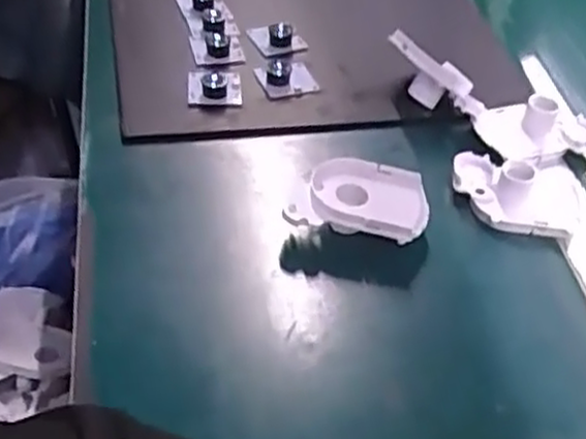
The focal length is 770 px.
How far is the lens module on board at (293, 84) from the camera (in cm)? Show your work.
Edges: (258, 83), (313, 77)
True size ≈ 4.8 cm
Size in pixels = √((313 − 258)² + (83 − 77)²) = 55 px
Depth = focal length × true size / size in pixels = 770 × 4.8 / 55 = 67.2 cm
